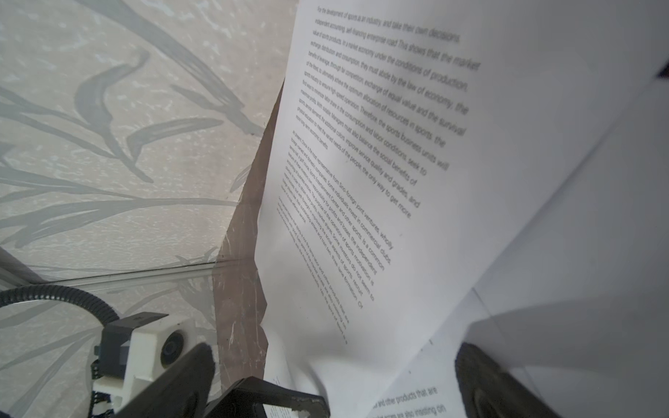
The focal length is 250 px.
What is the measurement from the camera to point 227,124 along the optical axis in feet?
1.04

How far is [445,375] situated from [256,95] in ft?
0.99

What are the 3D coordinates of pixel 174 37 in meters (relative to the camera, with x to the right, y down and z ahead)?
(-0.141, -0.142, 0.219)

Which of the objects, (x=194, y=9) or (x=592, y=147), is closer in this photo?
(x=592, y=147)

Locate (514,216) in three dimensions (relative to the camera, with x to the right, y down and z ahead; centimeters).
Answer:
(6.0, 0.2, 8.2)

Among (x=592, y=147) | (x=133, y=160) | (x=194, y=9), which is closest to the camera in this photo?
(x=592, y=147)

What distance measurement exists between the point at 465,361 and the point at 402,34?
0.440 ft

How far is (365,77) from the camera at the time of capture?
142 millimetres

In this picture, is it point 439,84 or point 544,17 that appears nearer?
point 544,17

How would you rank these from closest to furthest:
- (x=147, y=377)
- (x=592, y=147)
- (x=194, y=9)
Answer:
(x=592, y=147) < (x=147, y=377) < (x=194, y=9)

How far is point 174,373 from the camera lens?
7.5cm

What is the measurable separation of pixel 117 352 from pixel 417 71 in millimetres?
218

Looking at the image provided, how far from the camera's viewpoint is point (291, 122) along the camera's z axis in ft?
0.75

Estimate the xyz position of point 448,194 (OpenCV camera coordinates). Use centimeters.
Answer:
(4.7, -0.6, 10.2)

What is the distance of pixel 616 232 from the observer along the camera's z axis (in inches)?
2.51

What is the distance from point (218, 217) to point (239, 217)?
0.495 ft

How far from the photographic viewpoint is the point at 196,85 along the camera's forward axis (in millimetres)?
263

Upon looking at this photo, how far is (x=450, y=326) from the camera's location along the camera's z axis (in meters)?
0.10

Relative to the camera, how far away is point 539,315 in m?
0.08

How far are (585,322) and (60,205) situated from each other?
57.4 cm

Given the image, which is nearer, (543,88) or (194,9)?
(543,88)

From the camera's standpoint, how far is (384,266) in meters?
0.13

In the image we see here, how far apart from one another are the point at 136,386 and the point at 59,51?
260mm
